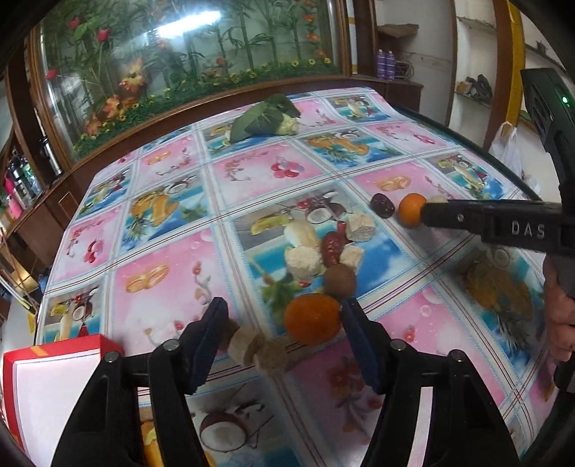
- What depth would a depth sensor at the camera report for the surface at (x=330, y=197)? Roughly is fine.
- Estimated at 23cm.
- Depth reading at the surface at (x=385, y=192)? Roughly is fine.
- It's 22cm away.
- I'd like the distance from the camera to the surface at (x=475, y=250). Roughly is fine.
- Roughly 16cm from the viewpoint.
